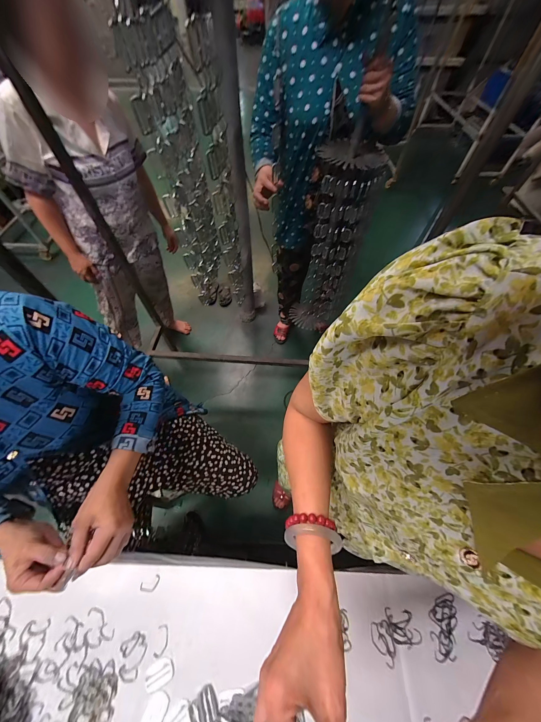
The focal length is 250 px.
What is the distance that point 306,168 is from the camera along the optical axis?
2.890 feet

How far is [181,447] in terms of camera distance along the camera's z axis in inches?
25.80

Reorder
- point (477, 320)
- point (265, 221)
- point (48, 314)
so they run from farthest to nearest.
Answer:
point (265, 221) → point (48, 314) → point (477, 320)

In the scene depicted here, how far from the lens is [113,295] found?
1203mm

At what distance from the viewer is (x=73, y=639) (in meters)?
0.442

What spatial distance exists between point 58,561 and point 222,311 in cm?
175.1

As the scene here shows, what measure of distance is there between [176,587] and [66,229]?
123.5 cm

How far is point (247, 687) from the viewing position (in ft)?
1.343

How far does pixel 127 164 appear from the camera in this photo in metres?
0.947

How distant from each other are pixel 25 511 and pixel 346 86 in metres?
1.280

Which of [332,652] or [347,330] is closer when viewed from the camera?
[347,330]

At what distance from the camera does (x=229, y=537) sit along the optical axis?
110.0 cm

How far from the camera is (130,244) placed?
1093mm

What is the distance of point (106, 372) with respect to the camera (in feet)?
1.460

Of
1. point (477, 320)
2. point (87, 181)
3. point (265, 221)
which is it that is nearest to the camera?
point (477, 320)

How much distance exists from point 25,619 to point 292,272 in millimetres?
1366

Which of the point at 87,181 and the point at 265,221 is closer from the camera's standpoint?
the point at 87,181

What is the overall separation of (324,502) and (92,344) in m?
0.433

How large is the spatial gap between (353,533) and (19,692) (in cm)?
60.6

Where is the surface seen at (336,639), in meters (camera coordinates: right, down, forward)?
(0.057, 0.241, 0.216)

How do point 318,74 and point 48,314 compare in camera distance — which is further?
point 318,74

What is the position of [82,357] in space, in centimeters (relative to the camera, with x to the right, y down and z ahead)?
(-31.0, -0.6, 41.2)

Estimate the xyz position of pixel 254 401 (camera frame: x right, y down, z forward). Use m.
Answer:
(-0.095, 0.239, 1.481)
